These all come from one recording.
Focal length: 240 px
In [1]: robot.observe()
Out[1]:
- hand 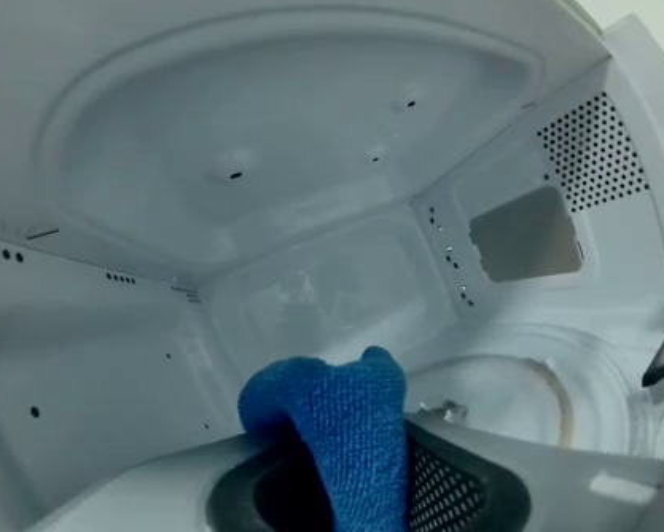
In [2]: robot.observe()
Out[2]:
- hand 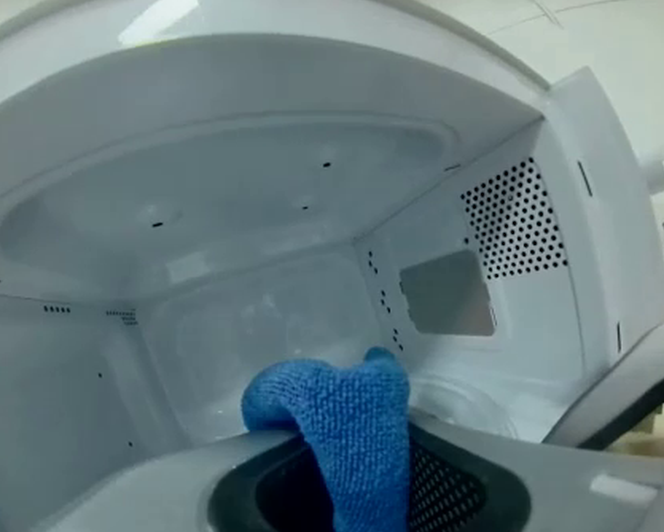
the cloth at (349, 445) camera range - 0.054m.
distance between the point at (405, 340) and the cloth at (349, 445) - 0.242m.
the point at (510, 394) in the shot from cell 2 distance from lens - 0.142m.
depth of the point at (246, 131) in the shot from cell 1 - 0.116m.
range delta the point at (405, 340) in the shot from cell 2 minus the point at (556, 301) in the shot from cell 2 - 0.170m.
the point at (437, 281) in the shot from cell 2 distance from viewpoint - 0.202m.
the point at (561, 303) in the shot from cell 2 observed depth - 0.103m.
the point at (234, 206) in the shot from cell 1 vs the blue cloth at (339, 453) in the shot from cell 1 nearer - The blue cloth at (339, 453) in the shot from cell 1.
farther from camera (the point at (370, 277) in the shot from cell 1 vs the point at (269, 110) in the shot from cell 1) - The point at (370, 277) in the shot from cell 1.
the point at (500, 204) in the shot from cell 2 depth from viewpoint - 0.131m.
